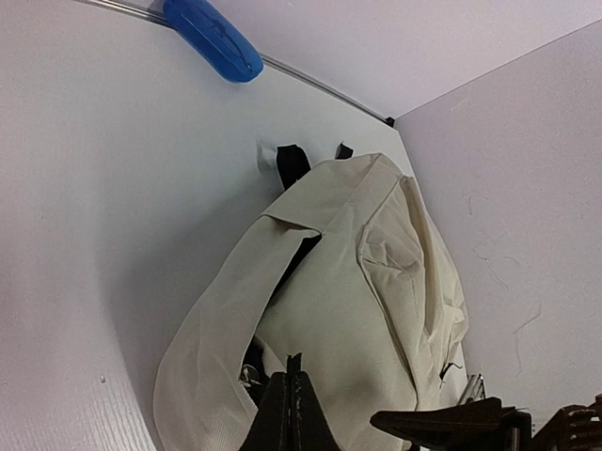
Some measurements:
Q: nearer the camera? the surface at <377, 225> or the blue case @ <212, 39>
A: surface at <377, 225>
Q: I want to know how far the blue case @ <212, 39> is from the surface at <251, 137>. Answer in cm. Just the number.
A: 13.5
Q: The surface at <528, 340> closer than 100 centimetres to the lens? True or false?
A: True
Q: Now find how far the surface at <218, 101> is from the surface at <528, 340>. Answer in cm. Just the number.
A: 83.9
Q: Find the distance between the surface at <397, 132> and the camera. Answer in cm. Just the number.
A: 81.3
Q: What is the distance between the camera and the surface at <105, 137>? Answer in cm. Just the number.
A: 23.7
